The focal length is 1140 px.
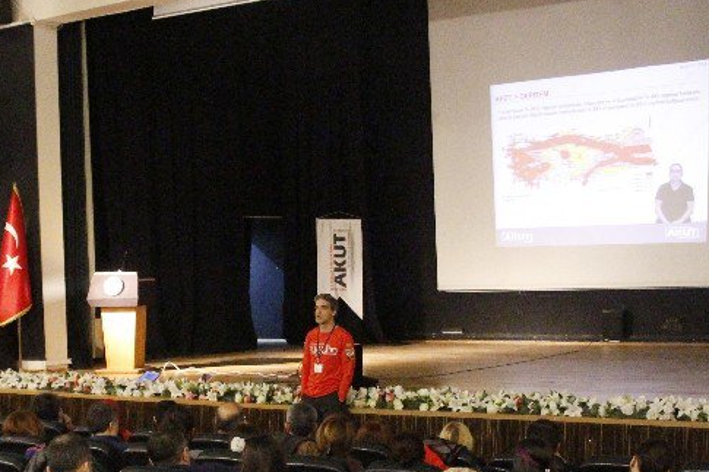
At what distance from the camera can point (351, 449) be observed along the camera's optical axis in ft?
17.7

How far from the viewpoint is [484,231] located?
15013mm

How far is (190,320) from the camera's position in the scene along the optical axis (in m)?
15.9

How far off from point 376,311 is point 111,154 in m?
4.45

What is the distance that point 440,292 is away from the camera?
16.2 metres

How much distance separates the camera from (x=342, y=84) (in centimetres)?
1674

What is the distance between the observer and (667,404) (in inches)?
293

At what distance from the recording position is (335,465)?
459cm

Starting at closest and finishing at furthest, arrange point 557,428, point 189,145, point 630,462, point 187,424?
point 630,462
point 187,424
point 557,428
point 189,145

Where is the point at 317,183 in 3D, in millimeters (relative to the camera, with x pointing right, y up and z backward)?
(-551, 771, -17023)

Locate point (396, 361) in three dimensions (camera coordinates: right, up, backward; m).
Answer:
(0.48, -1.44, -13.11)

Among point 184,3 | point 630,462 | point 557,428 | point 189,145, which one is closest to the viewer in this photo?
point 630,462

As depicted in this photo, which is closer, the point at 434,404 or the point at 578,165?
the point at 434,404

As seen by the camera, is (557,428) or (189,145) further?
(189,145)

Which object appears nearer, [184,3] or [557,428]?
[557,428]

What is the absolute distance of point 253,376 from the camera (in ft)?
38.2

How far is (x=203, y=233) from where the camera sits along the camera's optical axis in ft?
53.7

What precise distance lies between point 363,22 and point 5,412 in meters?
8.09

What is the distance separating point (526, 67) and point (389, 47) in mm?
2402

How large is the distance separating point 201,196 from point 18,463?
462 inches

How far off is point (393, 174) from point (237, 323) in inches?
123

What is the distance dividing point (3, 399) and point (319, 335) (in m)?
4.20

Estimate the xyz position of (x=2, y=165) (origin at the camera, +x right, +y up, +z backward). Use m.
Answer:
(-4.13, 0.83, -13.18)
